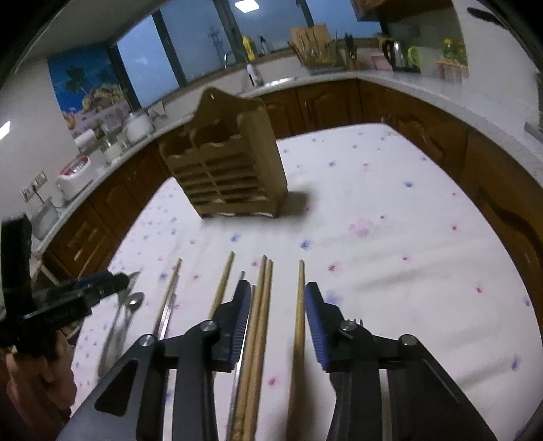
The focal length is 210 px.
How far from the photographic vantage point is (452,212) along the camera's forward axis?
0.613ft

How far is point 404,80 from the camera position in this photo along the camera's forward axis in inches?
17.43

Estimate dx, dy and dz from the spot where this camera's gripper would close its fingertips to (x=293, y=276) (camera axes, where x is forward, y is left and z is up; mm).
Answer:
(72, -17, -7)

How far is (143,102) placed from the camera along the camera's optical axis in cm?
163.9

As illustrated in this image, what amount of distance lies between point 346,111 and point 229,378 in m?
1.27

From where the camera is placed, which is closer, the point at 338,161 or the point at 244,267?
the point at 244,267

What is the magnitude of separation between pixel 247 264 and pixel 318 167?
0.21 meters

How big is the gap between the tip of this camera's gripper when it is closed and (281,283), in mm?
72

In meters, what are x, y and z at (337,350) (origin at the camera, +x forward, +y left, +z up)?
(0.068, -0.024, -0.045)

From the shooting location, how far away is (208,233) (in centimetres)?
29.5

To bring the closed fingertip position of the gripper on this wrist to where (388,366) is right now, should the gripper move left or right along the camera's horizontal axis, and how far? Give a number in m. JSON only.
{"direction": "right", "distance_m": 0.045}

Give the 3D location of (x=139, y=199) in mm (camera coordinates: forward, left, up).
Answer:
(1149, 883, 213)

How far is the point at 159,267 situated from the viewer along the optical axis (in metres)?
0.28

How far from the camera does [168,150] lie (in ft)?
0.85

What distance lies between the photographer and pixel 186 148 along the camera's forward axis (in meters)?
0.28

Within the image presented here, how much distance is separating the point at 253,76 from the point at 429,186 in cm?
154.3

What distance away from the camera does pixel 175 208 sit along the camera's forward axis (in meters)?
0.39

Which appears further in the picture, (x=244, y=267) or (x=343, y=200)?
(x=343, y=200)

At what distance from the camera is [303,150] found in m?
0.40

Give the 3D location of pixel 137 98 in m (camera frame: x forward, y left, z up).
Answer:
(1.589, 1.533, 1.490)

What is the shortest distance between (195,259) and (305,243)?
145 mm

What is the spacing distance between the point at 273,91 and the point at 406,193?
107.2cm

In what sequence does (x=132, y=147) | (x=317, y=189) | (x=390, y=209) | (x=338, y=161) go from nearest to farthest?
(x=390, y=209), (x=317, y=189), (x=338, y=161), (x=132, y=147)

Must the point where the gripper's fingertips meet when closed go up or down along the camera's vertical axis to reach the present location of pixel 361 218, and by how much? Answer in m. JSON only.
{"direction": "up", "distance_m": 0.053}

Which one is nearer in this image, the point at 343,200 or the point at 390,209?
the point at 390,209

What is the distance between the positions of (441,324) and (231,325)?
0.16m

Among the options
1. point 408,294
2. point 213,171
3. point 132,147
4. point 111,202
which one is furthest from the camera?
point 132,147
